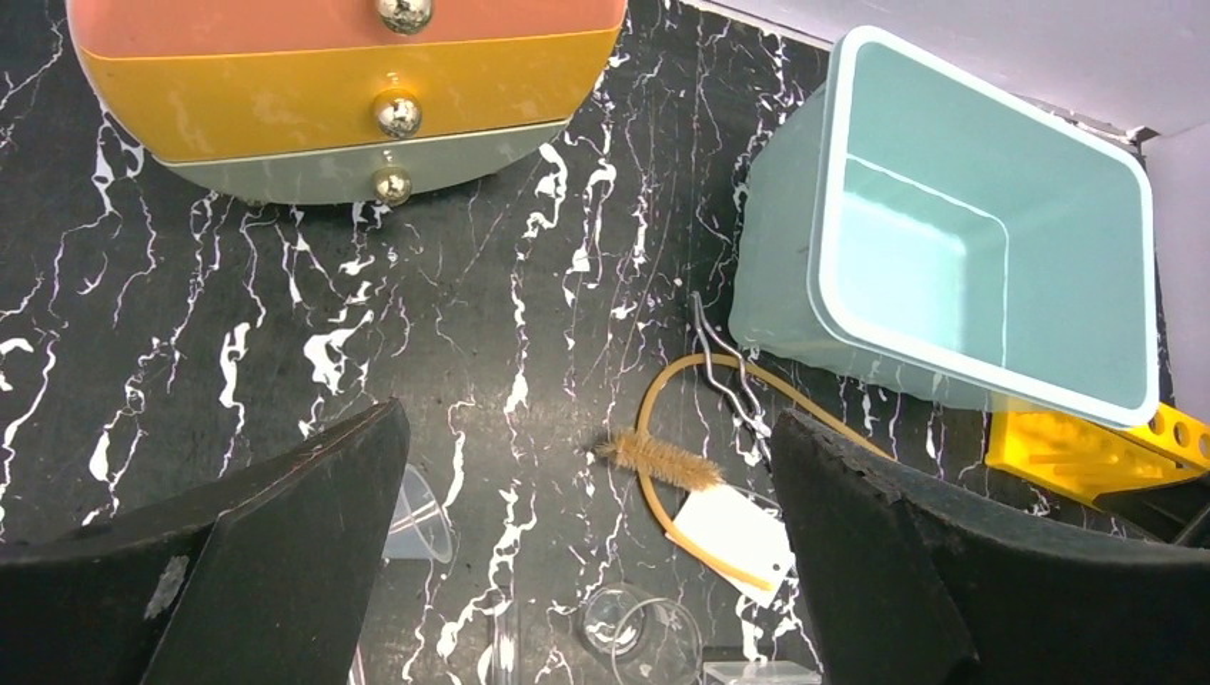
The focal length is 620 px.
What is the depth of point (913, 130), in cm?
46.8
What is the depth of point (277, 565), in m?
0.091
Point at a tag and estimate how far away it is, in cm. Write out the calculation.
Location: (719, 520)
Opposite edges: (722, 560), (759, 507)
Size in the image = sqrt((759 - 722)^2 + (560 - 507)^2) = 65 px
Physical size: about 4.8 cm
Distance = focal length * physical size / size in the image = 620 * 4.8 / 65 = 45.8 cm
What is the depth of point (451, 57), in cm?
27.5
